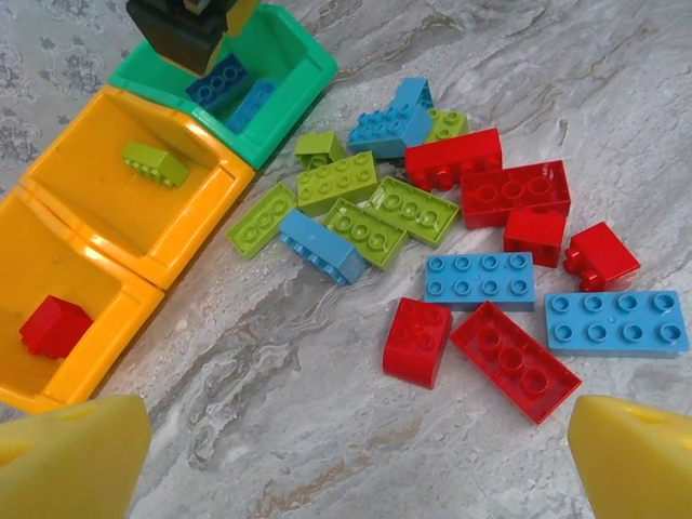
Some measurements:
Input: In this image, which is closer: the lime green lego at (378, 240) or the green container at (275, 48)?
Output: The lime green lego
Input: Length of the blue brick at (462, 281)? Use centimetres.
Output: About 6.2 cm
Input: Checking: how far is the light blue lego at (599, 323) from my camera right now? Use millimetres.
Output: About 219 mm
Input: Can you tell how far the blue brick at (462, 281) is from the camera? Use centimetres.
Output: About 25.4 cm
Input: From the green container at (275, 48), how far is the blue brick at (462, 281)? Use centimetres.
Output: About 28.3 cm
